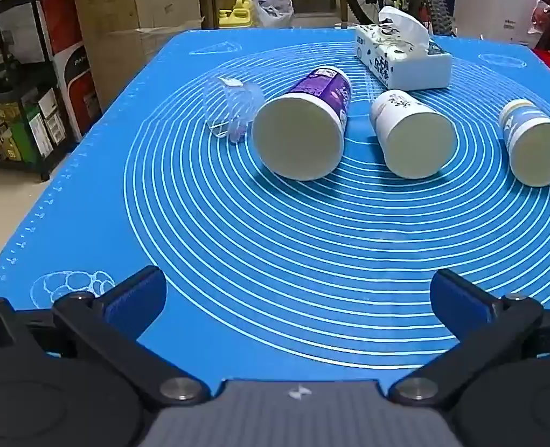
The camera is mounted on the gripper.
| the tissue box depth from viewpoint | 17.7 inches |
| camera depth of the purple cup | 12.9 inches |
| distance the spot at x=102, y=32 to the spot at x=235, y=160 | 37.8 inches |
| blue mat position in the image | x=300, y=254 |
